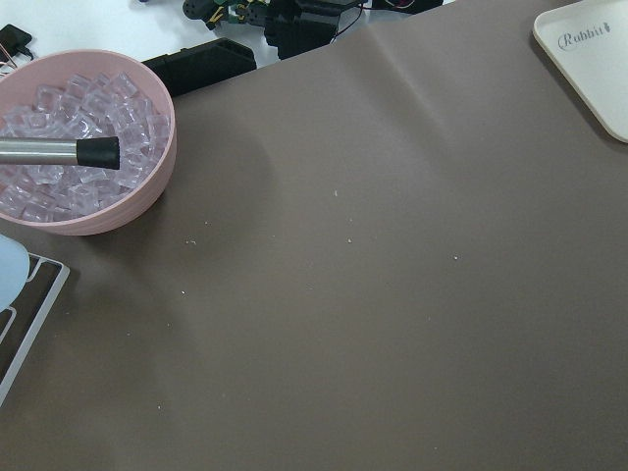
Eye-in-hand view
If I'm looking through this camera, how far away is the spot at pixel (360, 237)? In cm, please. 50 cm
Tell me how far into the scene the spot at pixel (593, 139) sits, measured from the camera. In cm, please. 55 cm
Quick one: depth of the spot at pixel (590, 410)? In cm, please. 43 cm
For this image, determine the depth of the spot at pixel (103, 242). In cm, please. 49 cm
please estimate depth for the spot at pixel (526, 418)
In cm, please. 43 cm
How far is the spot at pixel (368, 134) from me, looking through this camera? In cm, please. 55 cm
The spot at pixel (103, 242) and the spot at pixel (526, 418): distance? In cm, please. 46 cm
